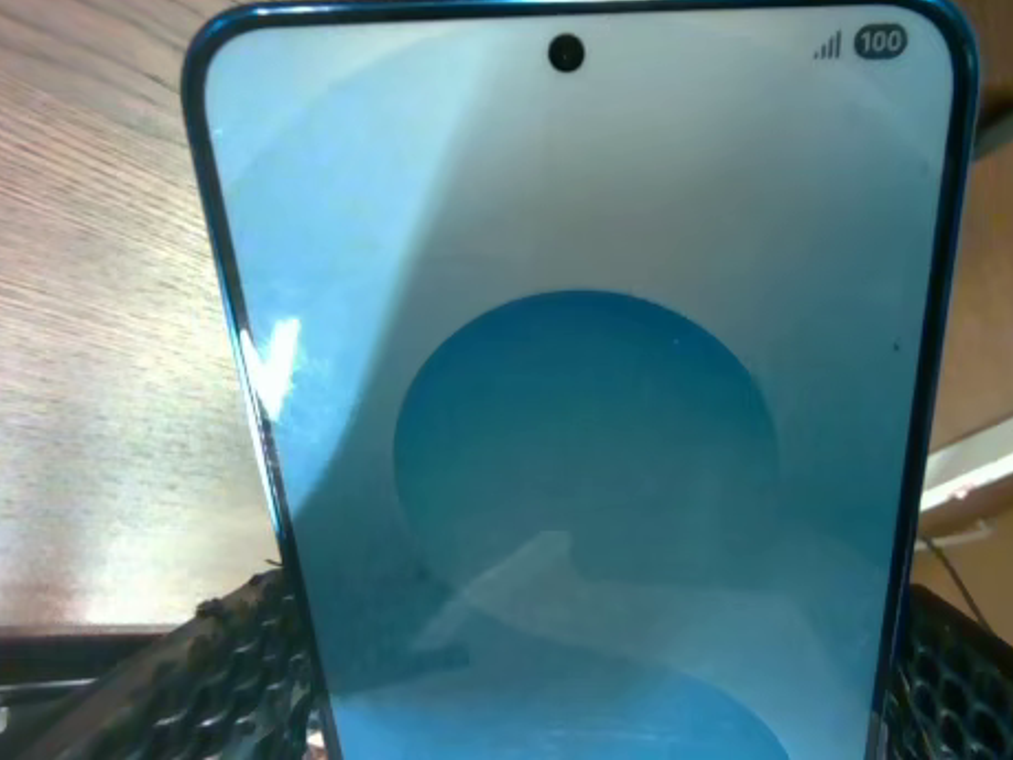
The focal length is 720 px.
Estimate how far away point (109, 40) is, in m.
0.128
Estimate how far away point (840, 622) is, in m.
0.087
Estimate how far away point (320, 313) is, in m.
0.077
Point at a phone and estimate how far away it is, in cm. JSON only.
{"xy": [582, 205], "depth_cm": 7.2}
